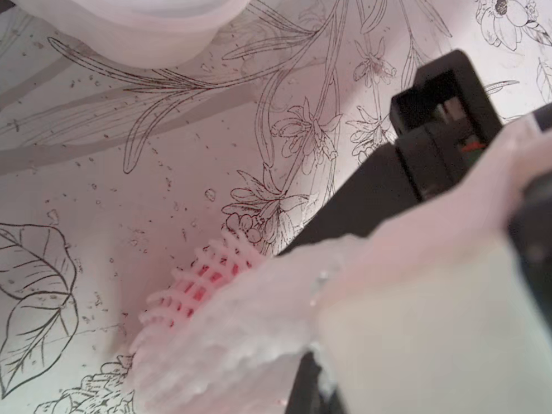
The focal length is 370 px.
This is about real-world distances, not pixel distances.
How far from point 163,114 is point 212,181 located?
42 mm

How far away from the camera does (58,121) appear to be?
0.193 m

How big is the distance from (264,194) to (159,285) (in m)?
0.070

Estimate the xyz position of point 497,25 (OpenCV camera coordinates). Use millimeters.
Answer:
(212, -162, 318)

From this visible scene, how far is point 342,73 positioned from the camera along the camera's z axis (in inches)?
9.89

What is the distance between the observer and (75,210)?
19.2 cm

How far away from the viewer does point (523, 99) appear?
12.51 inches

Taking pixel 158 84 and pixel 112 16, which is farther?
pixel 158 84

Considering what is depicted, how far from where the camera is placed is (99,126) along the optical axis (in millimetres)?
198

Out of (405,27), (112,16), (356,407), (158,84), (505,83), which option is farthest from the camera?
(505,83)

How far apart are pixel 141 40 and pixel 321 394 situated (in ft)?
0.465

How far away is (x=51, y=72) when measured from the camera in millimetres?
194

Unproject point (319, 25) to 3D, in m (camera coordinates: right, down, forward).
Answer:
(0.030, -0.119, 0.249)

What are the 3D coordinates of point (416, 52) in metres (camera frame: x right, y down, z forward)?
(0.112, -0.116, 0.277)

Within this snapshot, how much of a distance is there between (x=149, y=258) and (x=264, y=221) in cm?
6.2

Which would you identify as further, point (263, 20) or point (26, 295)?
point (263, 20)

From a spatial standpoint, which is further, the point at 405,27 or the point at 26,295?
the point at 405,27

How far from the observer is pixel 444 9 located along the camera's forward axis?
0.294 metres

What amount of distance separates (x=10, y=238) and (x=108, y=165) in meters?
0.048

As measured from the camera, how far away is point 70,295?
0.188m

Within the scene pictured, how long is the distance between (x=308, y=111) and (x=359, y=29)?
7.9 centimetres

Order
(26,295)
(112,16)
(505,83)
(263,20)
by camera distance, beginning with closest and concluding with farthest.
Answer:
(112,16)
(26,295)
(263,20)
(505,83)

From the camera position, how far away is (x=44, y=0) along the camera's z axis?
0.154 metres
